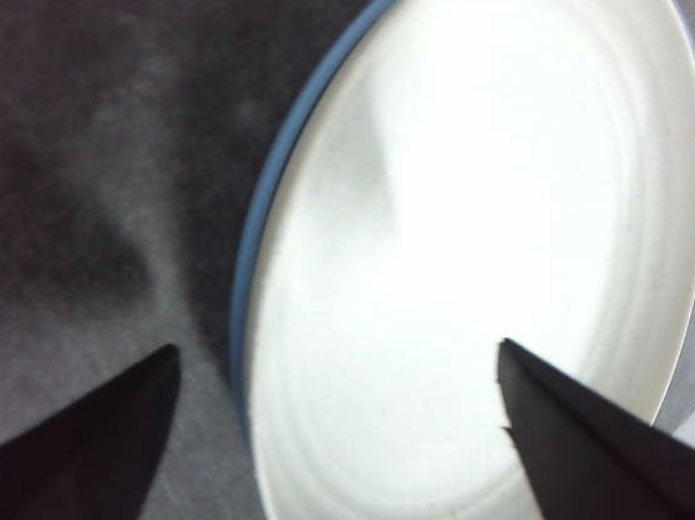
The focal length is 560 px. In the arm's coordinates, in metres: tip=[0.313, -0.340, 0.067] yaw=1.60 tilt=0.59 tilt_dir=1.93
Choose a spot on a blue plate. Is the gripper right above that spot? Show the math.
Blue plate: pixel (259, 234)
Where the gripper would land: (289, 321)
Offset right in the picture: about -0.008 m
Offset up in the picture: about 0.024 m
Picture right, in the arm's axes = (cos(yaw), sin(yaw)) = (cos(1.60), sin(1.60)) = (-0.029, 1.000)
Picture up, in the arm's axes = (-sin(yaw), cos(yaw)) = (-1.000, -0.029)
Move = offset right * picture right + offset up * picture up = -0.008 * (-0.029, 1.000) + 0.024 * (-1.000, -0.029) = (-0.024, -0.009) m
Goal = tip + move = (0.313, -0.340) + (-0.024, -0.009) = (0.289, -0.349) m
Length of the move = sqrt((-0.024)^2 + (-0.009)^2) = 0.026 m
Lined up (within 0.02 m)? 0.026 >= 0.02, so no
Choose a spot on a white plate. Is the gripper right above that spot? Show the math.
White plate: pixel (493, 234)
Where the gripper would land: (289, 321)
Offset right in the picture: about 0.076 m
Offset up in the picture: about 0.014 m
Picture right, in the arm's axes = (cos(yaw), sin(yaw)) = (cos(1.60), sin(1.60)) = (-0.029, 1.000)
Picture up, in the arm's axes = (-sin(yaw), cos(yaw)) = (-1.000, -0.029)
Move = offset right * picture right + offset up * picture up = 0.076 * (-0.029, 1.000) + 0.014 * (-1.000, -0.029) = (-0.016, 0.076) m
Goal = tip + move = (0.313, -0.340) + (-0.016, 0.076) = (0.297, -0.264) m
Length of the move = sqrt((-0.016)^2 + 0.076^2) = 0.078 m
Lined up (within 0.02 m)? 0.078 >= 0.02, so no
